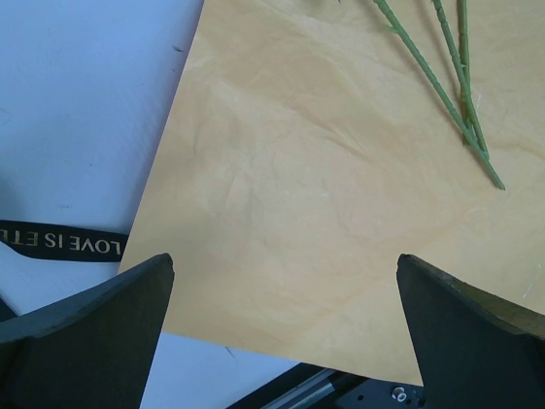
Judging by eye, the surface at 202,224 is 28 cm from the camera.
Of the surface at 505,255 and the surface at 7,203, the camera is closer to the surface at 7,203.
The depth at the surface at 389,277 is 33 cm.
A string stretched from the surface at 387,57 to the surface at 7,203 would measure 28 cm.
The estimated distance from the surface at 389,277 to the surface at 505,255 is 12 cm.
The camera sees the surface at 387,57 at a depth of 28 cm.
From the camera's viewpoint, the farther of the surface at 423,361 and the surface at 541,217 is the surface at 541,217.
